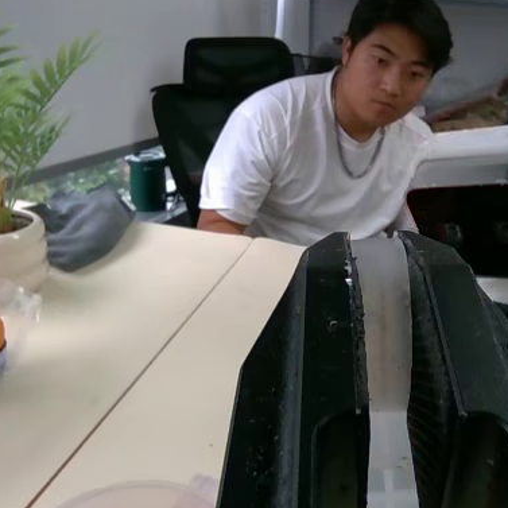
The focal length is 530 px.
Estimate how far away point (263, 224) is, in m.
1.09
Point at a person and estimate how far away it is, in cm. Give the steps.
Position in the image: (334, 142)
Edge pixels: (248, 97), (432, 132)
Size in the image = sqrt((432 - 248)^2 + (132 - 97)^2) = 187 px
True size ≈ 40.3 cm
Distance = focal length * true size / size in the image = 530 * 40.3 / 187 = 114.2 cm
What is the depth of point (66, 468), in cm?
34.5
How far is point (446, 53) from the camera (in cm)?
94.6
